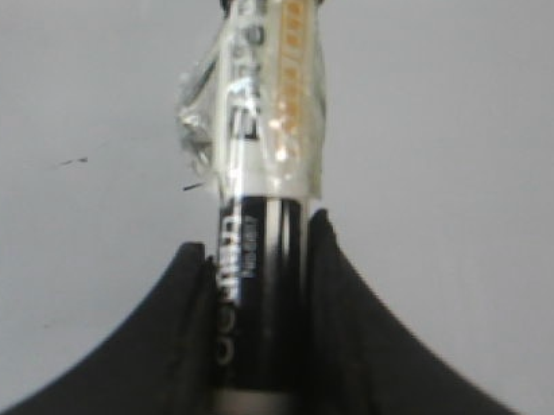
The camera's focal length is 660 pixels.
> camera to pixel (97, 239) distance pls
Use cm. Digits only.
24.7
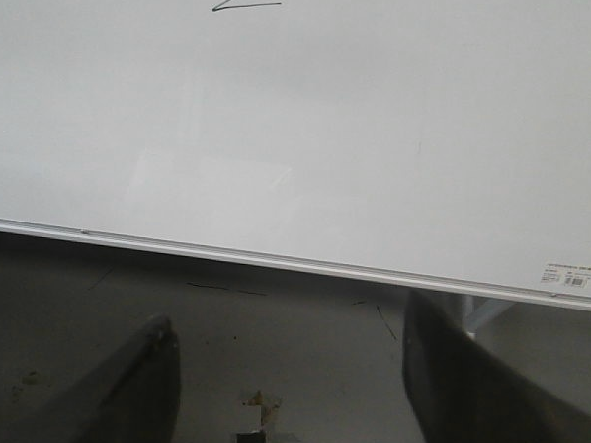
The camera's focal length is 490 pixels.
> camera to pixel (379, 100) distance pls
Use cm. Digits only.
43.2
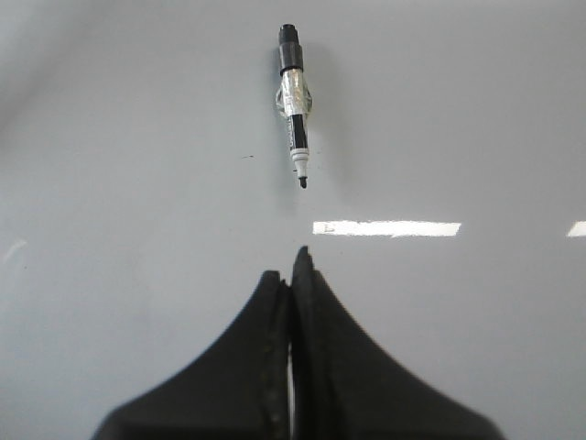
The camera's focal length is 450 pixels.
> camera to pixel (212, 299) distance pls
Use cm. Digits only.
35.8
